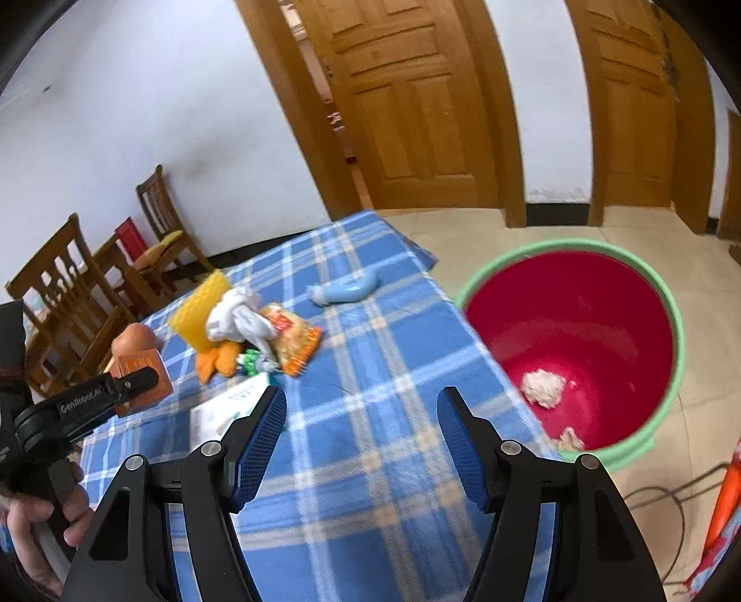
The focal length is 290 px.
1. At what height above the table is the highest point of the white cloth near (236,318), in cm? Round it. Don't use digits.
six centimetres
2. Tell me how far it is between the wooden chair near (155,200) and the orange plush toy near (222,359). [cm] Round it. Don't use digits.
one hundred ninety-one centimetres
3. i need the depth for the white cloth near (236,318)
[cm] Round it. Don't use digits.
twenty-three centimetres
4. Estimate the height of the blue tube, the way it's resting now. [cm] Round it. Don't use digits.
two centimetres
